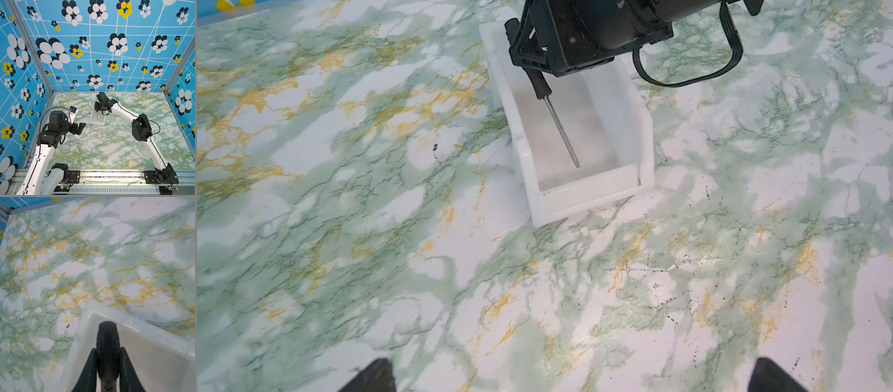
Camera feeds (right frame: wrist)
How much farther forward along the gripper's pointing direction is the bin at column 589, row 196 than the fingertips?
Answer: 0.228 meters
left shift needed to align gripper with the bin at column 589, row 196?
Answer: no
